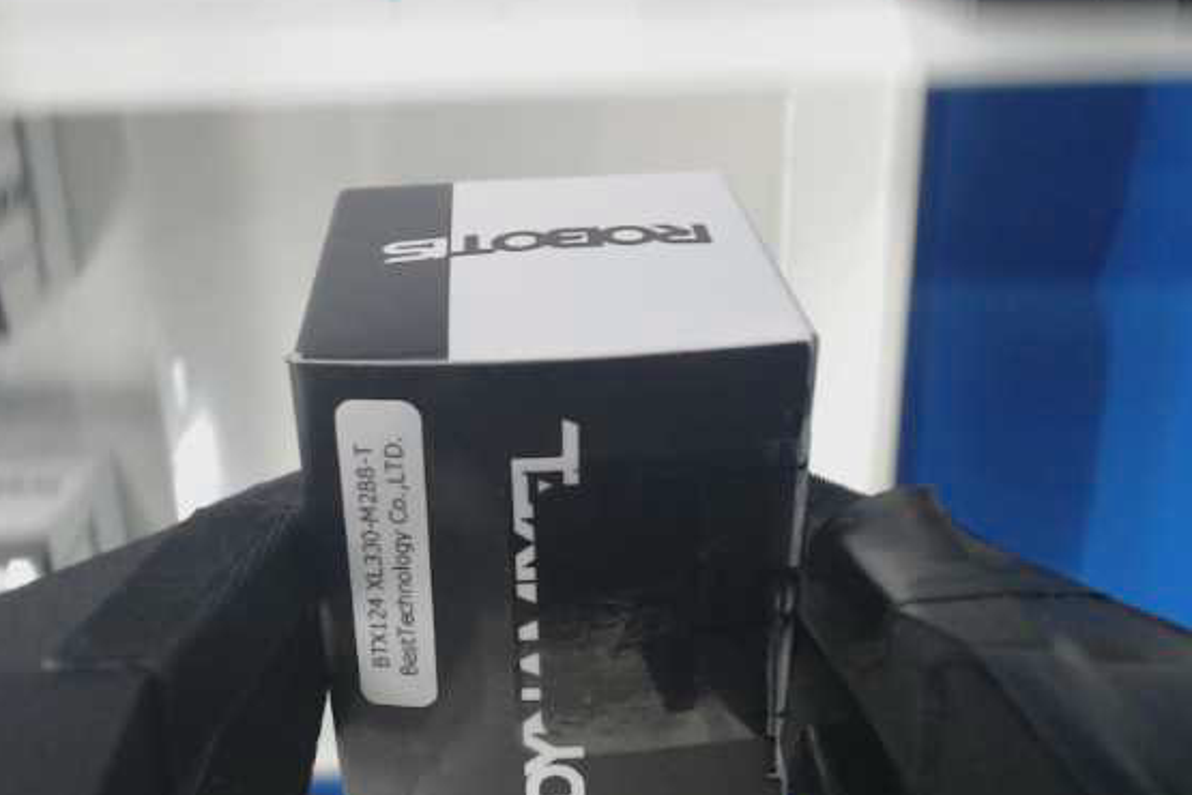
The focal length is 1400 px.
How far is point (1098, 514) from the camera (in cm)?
39.9
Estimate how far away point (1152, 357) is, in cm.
37.9
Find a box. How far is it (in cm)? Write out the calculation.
Position in the image: (555, 372)
Edge pixels: (312, 522), (799, 501)
Size in the image = √((799 − 312)² + (522 − 501)²) = 487 px
True size ≈ 4.6 cm
Depth = focal length × true size / size in the image = 1400 × 4.6 / 487 = 13.2 cm
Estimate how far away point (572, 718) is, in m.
0.14
